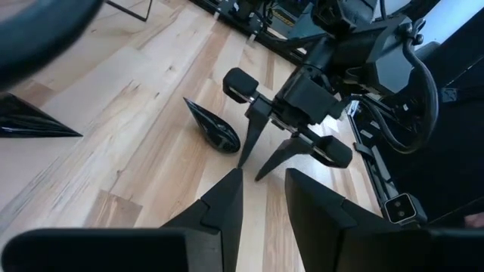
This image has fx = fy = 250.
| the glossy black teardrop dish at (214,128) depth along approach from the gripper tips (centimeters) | 20.7 |
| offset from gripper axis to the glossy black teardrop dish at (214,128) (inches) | left: 1.9 and down: 1.6 |
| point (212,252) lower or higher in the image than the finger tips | lower |
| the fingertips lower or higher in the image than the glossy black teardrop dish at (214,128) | lower |
